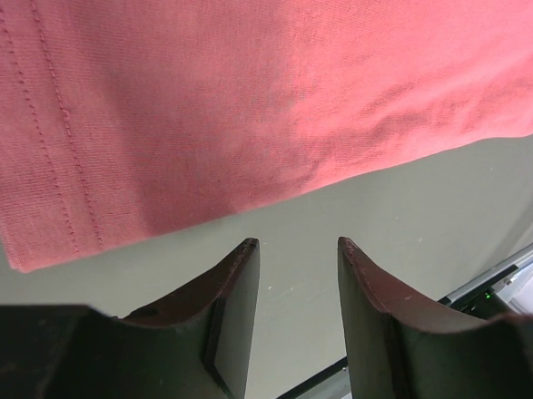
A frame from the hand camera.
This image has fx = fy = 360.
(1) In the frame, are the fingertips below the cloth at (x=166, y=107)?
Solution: yes
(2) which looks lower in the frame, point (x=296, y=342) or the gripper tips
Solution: point (x=296, y=342)
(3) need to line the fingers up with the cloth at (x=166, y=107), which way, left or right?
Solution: left
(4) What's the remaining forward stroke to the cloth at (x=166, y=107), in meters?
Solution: about 0.007 meters
